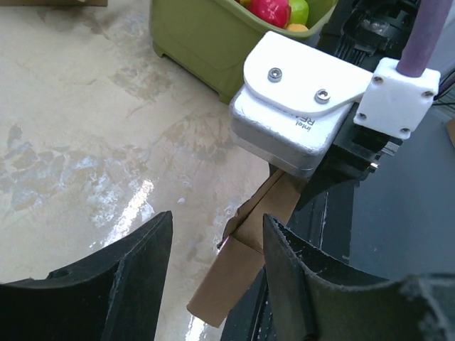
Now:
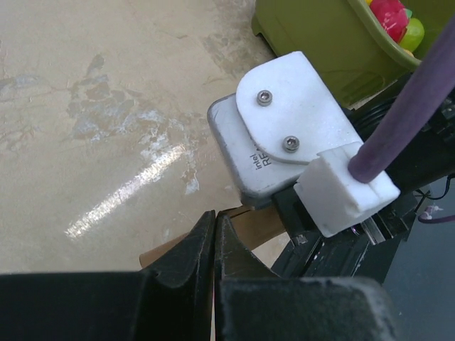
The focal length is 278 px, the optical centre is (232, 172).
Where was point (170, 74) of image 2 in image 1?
[91, 119]
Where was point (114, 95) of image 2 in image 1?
[42, 157]
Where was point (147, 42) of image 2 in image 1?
[59, 99]
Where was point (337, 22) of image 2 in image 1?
[219, 23]
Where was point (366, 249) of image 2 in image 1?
[326, 206]
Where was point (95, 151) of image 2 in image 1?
[41, 215]
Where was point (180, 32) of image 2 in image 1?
[87, 78]
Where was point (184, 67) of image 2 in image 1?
[102, 108]
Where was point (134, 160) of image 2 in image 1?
[83, 208]
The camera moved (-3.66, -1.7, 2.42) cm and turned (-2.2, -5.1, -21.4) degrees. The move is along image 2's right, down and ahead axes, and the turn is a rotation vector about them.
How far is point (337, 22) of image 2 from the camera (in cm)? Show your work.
Match in image 1: (219, 23)
Lens distortion: small
Corrected for the turn = (219, 23) rotated by (2.2, 5.1, 21.4) degrees = (302, 18)
Shift in x = 302 − 337 = -35 px
Pixels from centre = 302 − 232 = 70 px
Depth = (focal length × move right − pixels from centre × move ahead) / shift = (278 × (-3.66) − 70 × 2.42) / (-35) = (-1017.48 − 169.4) / (-35) = -1186.88 / (-35) = 33.9 cm
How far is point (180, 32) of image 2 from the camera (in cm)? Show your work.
Match in image 1: (87, 78)
Lens distortion: small
Corrected for the turn = (87, 78) rotated by (2.2, 5.1, 21.4) degrees = (159, 28)
Shift in x = 159 − 180 = -21 px
Pixels from centre = 159 − 232 = -73 px
Depth = (focal length × move right − pixels from centre × move ahead) / shift = (278 × (-3.66) − (-73) × 2.42) / (-21) = (-1017.48 − (-176.66)) / (-21) = -840.82 / (-21) = 40.0 cm
